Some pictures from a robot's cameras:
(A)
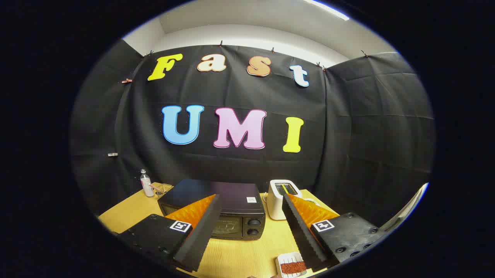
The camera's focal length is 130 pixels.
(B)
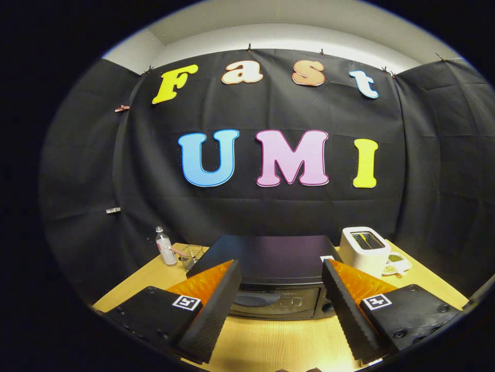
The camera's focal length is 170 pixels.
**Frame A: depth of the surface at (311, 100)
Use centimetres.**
Maybe 96.2 cm.

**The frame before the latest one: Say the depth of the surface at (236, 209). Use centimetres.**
Around 29.6 cm.

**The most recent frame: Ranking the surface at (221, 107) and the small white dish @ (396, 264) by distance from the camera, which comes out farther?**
I'd go with the surface at (221, 107).

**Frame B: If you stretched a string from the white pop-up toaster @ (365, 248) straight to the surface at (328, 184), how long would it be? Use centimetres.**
47.3 cm

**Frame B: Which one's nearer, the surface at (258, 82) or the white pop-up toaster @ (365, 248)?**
The nearer one is the white pop-up toaster @ (365, 248).

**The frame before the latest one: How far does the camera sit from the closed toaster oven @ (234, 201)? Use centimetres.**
Close to 33.4 cm.

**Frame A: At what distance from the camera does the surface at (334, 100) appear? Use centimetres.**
I'd estimate 93.3 cm.

